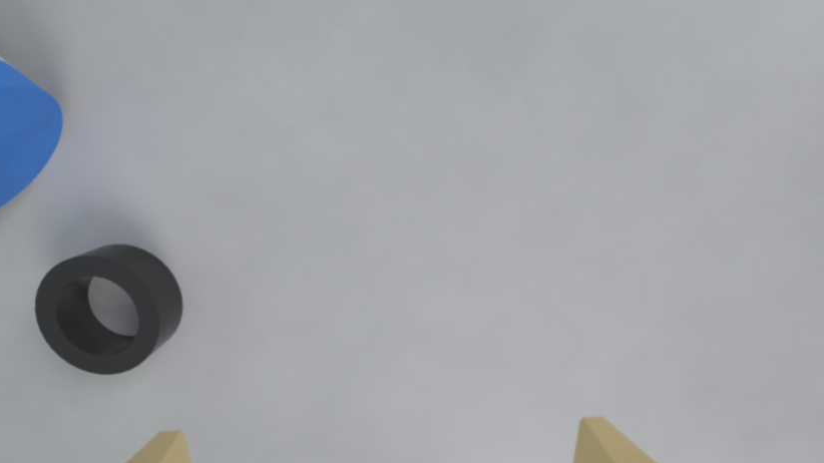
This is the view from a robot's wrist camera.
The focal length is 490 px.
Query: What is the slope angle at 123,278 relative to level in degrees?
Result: 0°.
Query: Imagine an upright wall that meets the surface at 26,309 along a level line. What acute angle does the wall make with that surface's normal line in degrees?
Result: 0°.
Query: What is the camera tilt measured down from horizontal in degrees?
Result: 78°.
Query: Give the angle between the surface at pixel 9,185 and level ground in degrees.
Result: 90°.
